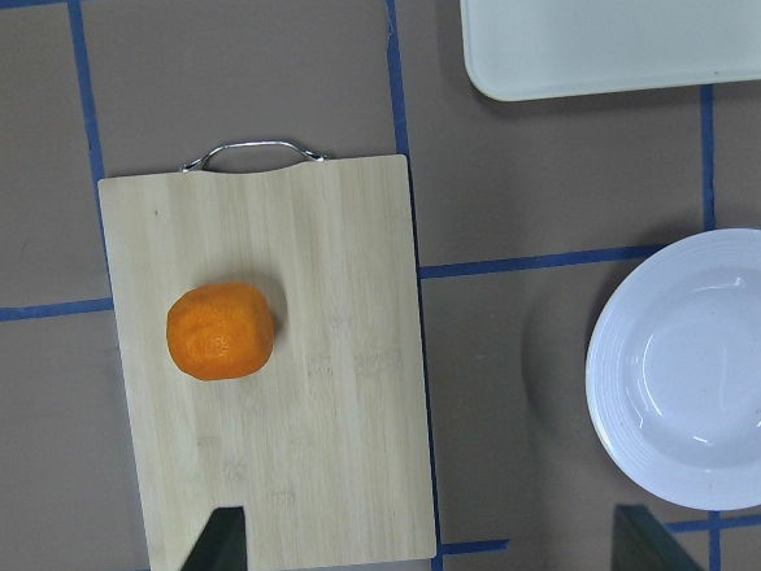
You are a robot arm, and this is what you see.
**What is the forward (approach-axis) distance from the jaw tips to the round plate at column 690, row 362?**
The gripper's remaining advance to be level with the round plate at column 690, row 362 is 336 millimeters.

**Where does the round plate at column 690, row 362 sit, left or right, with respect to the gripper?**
To bring the tool in line with the round plate at column 690, row 362, nudge it right.

